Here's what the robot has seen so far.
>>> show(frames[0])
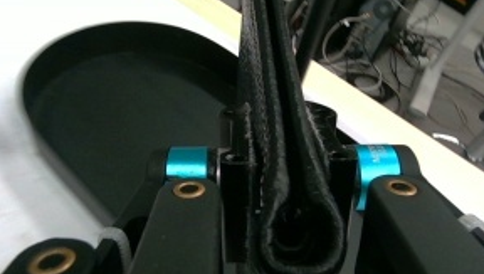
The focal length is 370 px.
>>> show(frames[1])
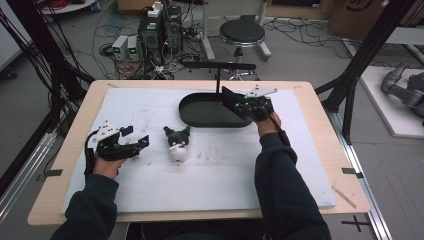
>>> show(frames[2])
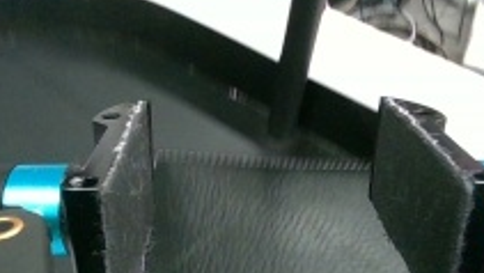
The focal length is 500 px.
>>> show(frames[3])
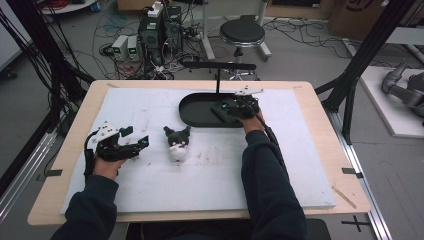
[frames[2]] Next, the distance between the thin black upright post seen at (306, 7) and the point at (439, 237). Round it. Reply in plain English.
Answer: It comes to 11 cm.
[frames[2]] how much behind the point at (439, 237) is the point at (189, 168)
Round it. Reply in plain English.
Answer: It's 10 cm farther away.
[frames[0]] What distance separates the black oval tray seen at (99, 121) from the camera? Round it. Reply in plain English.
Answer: Roughly 25 cm.
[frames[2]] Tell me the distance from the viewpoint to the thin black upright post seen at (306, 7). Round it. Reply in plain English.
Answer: Depth: 17 cm.
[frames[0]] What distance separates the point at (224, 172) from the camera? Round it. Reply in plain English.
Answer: 9 cm.
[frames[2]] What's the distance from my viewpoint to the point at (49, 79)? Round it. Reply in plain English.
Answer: The depth is 22 cm.
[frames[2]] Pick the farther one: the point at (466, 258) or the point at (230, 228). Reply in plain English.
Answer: My answer is the point at (230, 228).
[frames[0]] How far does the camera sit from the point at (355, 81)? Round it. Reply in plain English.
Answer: The depth is 149 cm.
